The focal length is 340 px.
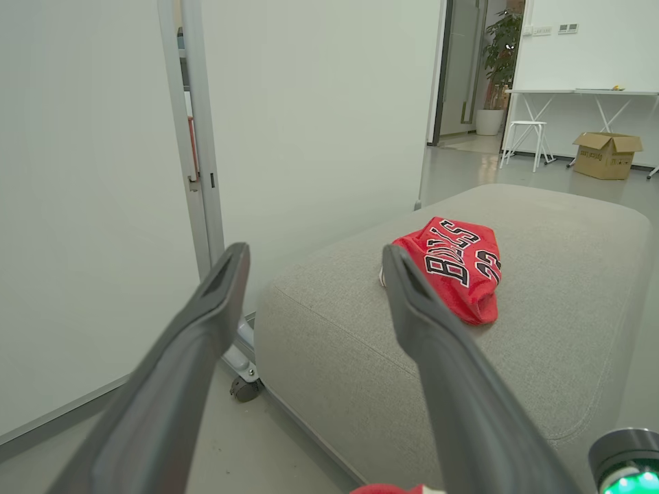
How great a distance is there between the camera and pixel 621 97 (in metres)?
3.13

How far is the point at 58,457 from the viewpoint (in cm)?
61.9

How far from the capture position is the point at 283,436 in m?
0.70

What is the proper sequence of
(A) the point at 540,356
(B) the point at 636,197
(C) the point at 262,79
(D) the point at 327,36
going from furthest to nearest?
(B) the point at 636,197 → (D) the point at 327,36 → (C) the point at 262,79 → (A) the point at 540,356

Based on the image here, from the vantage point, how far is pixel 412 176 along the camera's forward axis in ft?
4.60

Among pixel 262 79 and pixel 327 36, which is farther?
pixel 327 36

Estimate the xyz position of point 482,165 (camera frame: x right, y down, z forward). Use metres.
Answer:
(1.622, -0.866, 3.618)

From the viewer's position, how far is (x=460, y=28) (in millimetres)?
4477

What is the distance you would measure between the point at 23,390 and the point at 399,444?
69.0cm

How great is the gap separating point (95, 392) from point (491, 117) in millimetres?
5956

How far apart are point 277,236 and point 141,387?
2.972ft

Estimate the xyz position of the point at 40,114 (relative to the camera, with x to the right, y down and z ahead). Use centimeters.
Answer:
(-47.2, -21.8, 49.8)

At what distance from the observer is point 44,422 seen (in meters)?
0.64

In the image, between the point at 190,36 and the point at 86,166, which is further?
the point at 190,36

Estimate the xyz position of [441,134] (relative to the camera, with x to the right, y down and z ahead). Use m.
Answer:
(1.631, -1.646, 4.950)

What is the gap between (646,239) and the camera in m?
0.82

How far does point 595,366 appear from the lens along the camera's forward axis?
0.45 metres

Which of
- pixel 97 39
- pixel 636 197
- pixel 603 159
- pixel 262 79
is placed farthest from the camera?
pixel 603 159

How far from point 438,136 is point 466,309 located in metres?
4.92

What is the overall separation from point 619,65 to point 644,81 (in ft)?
0.83

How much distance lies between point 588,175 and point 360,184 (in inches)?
118.57

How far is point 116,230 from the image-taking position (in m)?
0.64

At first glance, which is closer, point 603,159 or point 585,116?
point 603,159
